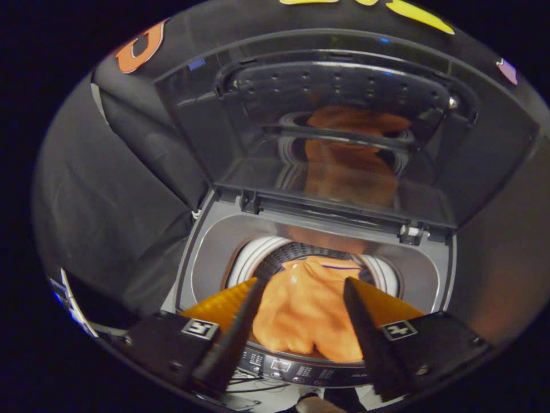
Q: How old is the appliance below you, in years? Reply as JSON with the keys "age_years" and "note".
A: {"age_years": null, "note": "The photo can't show how old the appliance is."}
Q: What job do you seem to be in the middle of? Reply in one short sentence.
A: I seem to be loading or unloading laundry at a washing machine.
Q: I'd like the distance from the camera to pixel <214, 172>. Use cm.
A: 22.3
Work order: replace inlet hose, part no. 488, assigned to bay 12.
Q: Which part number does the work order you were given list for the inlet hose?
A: Part no. 488
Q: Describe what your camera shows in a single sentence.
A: A two-fingered gripper is held over an open top-loading washing machine with orange fabric in its opening, and the raised dark lid reflects the fabric.
